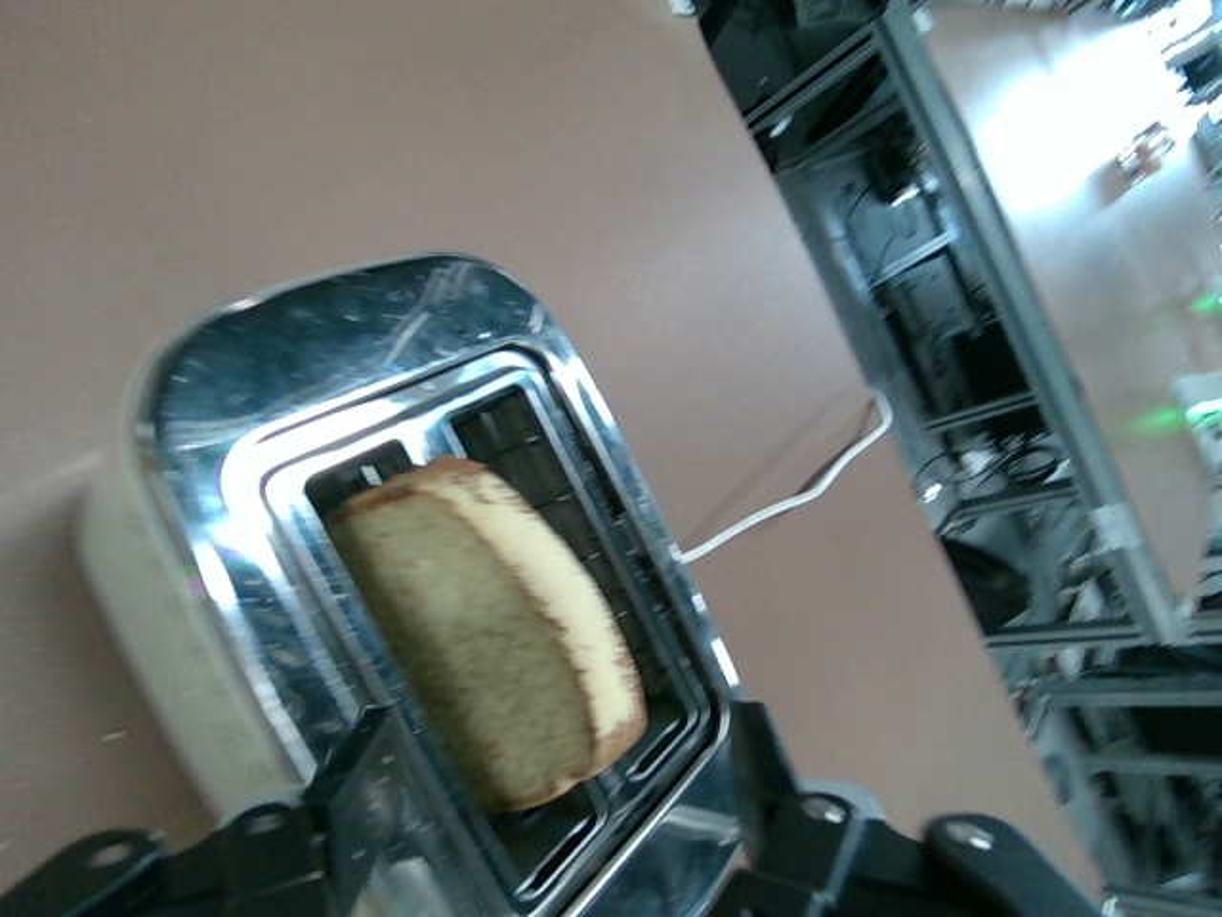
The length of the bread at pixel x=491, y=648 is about 9.6 centimeters.
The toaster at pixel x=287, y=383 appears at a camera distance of 20.8 centimeters.
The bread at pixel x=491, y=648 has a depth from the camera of 19.7 centimeters.
